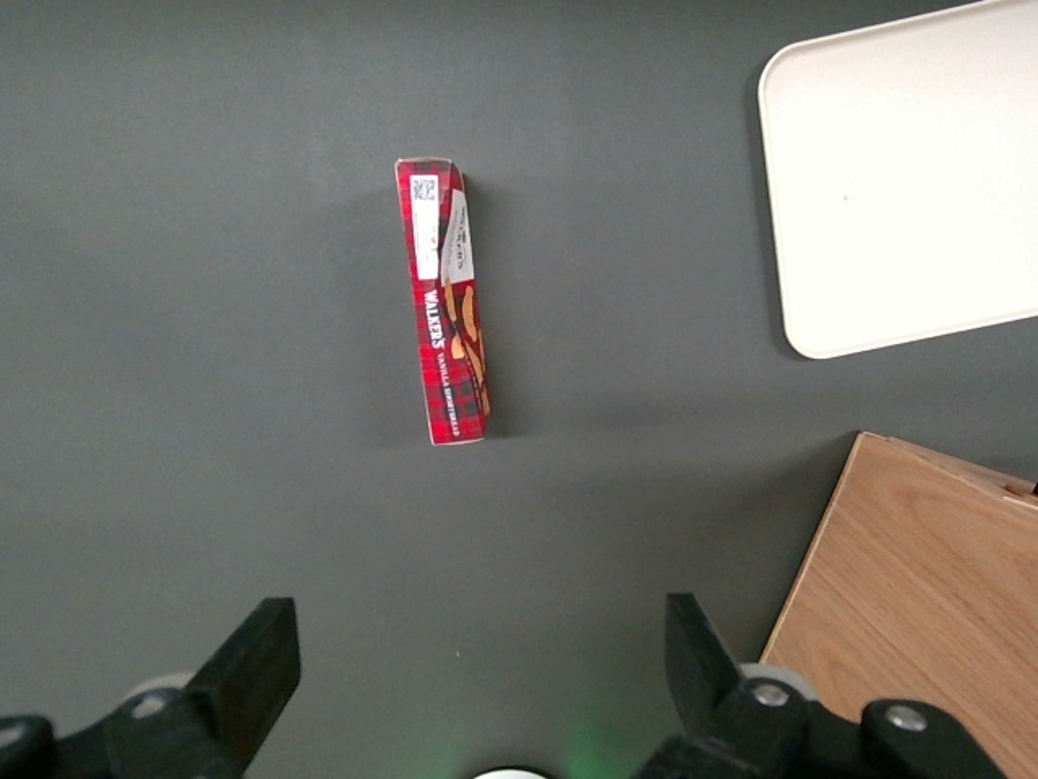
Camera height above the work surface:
22.4 inches
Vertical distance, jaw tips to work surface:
16.6 inches
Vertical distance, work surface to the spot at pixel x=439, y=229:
4.4 inches
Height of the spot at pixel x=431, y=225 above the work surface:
4.5 inches
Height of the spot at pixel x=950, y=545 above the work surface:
6.2 inches
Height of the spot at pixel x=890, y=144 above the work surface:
0.0 inches
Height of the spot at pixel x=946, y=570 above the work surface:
6.5 inches
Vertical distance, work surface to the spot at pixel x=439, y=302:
4.7 inches
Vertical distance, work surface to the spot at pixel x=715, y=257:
0.0 inches
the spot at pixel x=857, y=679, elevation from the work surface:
5.2 inches
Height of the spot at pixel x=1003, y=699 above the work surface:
9.4 inches
